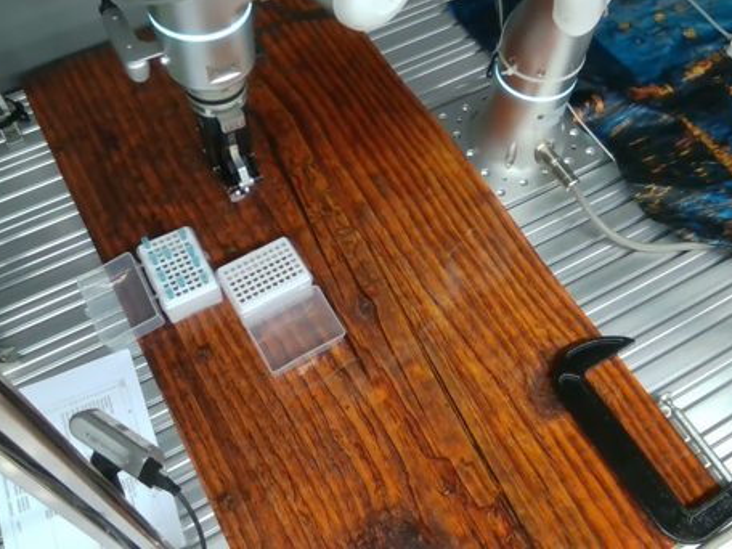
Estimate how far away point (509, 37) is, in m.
1.059
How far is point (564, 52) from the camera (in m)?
1.026
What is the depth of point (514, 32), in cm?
104.3
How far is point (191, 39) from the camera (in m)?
0.719
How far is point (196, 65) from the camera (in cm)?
74.0
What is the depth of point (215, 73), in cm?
75.2
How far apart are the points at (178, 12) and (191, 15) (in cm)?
1.2
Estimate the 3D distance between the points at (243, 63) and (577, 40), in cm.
49.7
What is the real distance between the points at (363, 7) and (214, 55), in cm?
16.5
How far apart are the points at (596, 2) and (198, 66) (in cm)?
53.4
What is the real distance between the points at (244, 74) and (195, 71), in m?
0.056
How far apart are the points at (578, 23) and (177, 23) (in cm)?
55.1
